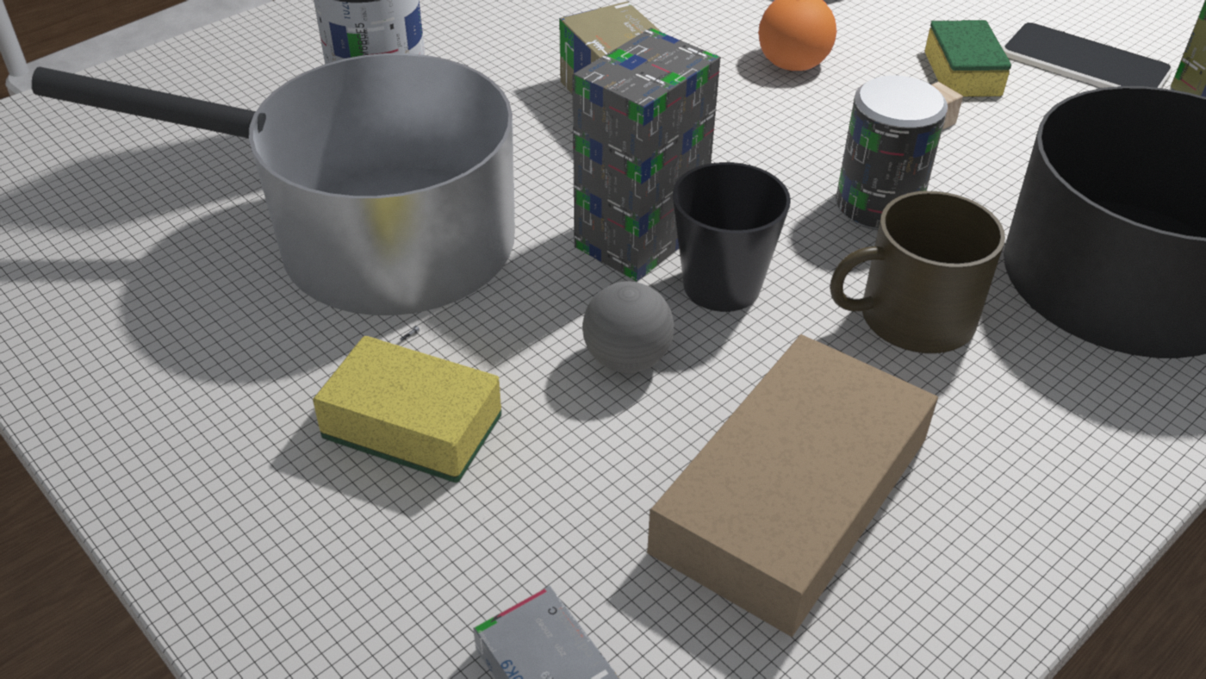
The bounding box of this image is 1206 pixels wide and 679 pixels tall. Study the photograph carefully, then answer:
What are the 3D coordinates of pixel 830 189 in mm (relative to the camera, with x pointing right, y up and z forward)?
(201, 132, 1020)

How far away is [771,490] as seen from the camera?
717 millimetres

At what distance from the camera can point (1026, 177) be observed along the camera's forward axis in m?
0.901

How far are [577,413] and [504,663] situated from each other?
21.9 cm

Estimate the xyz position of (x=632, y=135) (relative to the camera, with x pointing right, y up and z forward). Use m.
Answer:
(0.022, 0.148, 0.838)

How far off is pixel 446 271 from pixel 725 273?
21.3 cm

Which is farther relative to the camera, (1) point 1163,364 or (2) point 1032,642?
(1) point 1163,364

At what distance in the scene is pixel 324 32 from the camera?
97.3cm

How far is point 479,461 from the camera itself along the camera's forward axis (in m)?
0.791

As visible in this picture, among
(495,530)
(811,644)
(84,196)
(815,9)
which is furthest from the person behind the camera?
(815,9)

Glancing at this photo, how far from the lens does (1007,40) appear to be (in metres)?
1.198

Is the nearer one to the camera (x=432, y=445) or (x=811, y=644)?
(x=811, y=644)

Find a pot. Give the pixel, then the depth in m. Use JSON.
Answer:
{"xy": [363, 152], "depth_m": 1.010}

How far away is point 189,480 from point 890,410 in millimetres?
472

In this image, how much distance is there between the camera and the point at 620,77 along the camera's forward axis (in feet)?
2.764

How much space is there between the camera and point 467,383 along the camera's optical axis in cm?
78.9

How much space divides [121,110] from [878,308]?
1.961 ft

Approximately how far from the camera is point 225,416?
2.687 feet
